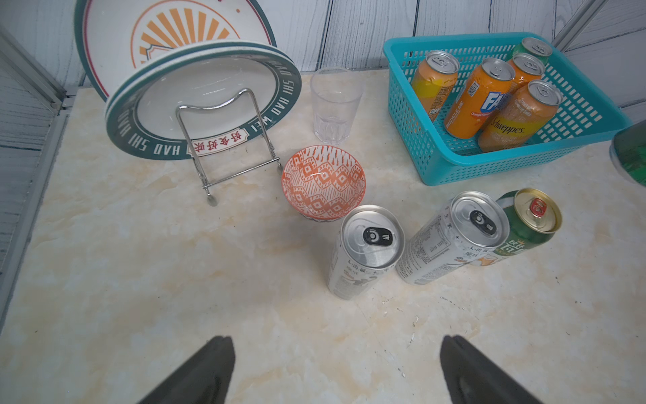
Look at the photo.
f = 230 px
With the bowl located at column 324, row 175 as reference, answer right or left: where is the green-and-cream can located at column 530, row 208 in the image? right
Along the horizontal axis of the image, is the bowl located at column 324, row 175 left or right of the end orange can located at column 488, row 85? left
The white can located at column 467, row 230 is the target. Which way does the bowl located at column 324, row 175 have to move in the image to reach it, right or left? right
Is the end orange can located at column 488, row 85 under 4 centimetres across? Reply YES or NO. NO
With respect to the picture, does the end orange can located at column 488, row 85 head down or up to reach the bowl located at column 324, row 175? down
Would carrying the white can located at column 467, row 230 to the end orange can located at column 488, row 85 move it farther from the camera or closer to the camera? farther
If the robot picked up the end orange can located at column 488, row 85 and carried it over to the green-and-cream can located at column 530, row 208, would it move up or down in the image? down
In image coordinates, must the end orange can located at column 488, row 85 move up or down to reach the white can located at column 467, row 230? down
